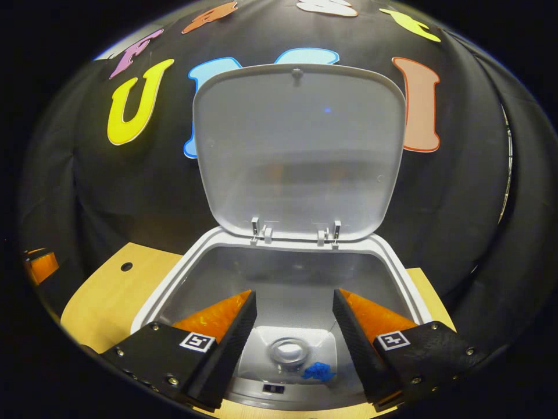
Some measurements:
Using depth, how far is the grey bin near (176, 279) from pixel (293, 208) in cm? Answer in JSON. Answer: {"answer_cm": 13.4}
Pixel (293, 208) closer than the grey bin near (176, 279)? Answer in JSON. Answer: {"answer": false}
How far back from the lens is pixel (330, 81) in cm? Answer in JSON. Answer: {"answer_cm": 11.0}
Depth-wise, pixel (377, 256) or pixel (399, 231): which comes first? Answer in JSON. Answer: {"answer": "pixel (377, 256)"}
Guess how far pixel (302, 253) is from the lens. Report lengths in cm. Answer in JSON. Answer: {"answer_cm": 19.9}
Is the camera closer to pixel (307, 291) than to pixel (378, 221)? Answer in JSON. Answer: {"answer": false}
